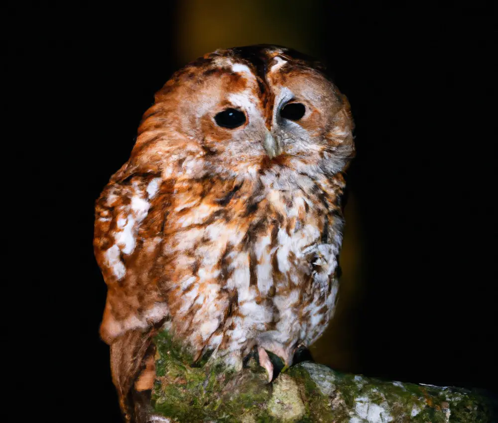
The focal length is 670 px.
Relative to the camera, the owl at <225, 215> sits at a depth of 58.1 cm.
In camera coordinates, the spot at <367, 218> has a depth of 73.1 cm.
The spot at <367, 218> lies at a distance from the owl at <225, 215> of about 21.1 cm.
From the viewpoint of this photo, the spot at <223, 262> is 57.8 cm away.
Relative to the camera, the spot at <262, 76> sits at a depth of 55.9 cm.
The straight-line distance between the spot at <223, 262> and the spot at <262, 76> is 16.2 cm.
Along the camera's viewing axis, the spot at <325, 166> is 60.7 cm out.
